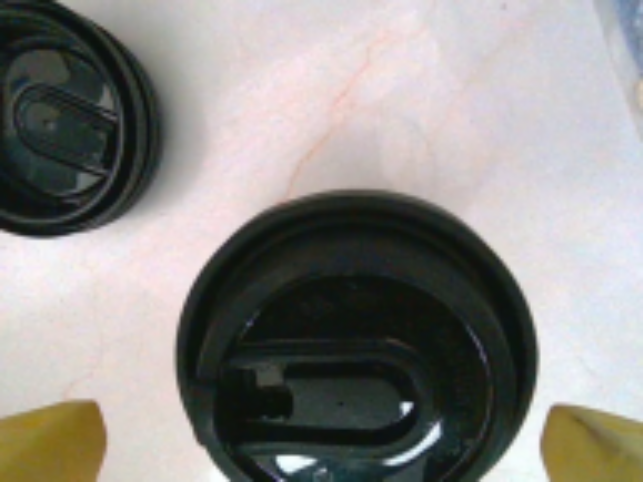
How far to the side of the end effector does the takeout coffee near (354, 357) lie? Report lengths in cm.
0.6 cm to the right
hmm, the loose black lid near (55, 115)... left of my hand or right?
Left
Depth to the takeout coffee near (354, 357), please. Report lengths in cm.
~9.4 cm
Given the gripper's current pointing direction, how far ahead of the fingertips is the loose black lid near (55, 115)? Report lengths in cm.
~12.1 cm
